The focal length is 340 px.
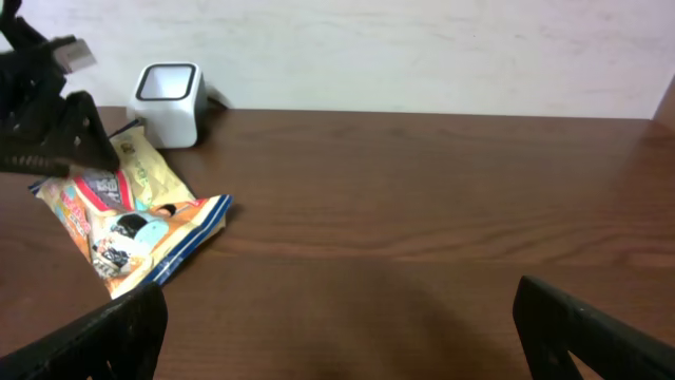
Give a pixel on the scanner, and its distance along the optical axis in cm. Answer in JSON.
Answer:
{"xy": [167, 105], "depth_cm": 43.8}

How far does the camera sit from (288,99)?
57.9 cm

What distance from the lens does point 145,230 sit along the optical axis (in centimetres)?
27.9

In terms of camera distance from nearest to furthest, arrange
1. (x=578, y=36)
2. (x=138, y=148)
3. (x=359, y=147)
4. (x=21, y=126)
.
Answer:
(x=21, y=126), (x=138, y=148), (x=359, y=147), (x=578, y=36)

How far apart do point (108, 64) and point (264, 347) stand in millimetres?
543

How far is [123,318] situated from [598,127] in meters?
0.69

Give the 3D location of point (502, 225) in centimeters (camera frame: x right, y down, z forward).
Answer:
(17.1, 3.7, 34.7)

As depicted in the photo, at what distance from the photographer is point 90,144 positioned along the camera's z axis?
0.967 feet

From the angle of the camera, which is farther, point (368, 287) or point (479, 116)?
point (479, 116)

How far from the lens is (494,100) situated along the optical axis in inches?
22.62

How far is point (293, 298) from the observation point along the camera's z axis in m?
0.27

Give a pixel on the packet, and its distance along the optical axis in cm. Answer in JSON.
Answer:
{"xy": [128, 226], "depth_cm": 28.0}

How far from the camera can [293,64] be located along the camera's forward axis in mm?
547

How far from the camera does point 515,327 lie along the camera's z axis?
25.2 cm

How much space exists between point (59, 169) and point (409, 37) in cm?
47.3

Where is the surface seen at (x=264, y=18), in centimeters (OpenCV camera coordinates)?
(-10.5, -25.5, 51.0)

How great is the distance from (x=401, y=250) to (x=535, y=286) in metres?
0.23

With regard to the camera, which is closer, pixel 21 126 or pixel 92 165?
pixel 21 126

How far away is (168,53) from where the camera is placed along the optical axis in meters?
0.54
